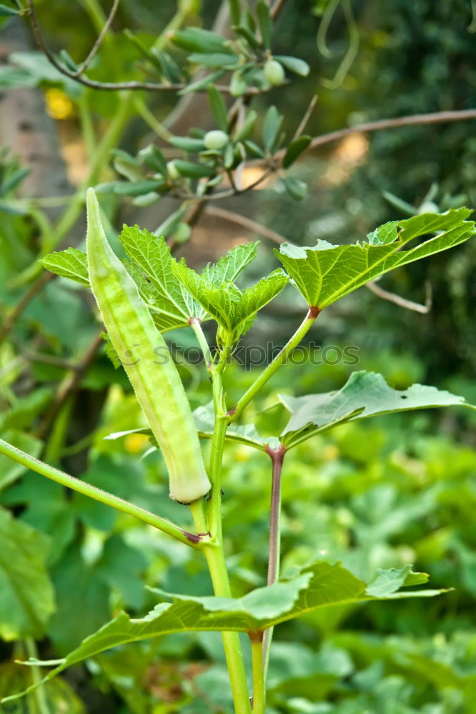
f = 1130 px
To pick up the green seed pod at <146, 362>, how wide is it across? In m, please. Round it.
0.02 m.

What length does the green seed pod at <146, 362> have? In m, please. Round it.
0.14 m.

